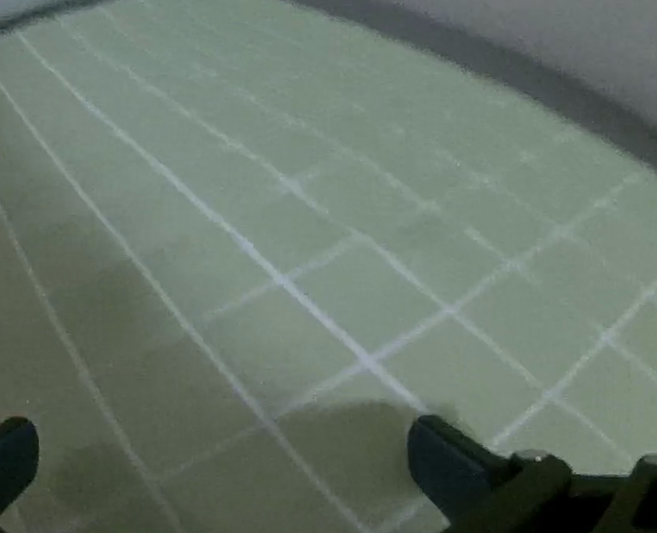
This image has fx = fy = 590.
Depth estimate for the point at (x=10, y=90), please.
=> Approximately 13.4 in.
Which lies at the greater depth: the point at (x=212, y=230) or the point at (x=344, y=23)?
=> The point at (x=344, y=23).
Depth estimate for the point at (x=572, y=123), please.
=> Approximately 12.5 in.
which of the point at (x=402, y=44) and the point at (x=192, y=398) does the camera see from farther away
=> The point at (x=402, y=44).
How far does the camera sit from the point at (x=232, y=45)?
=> Approximately 15.2 in.
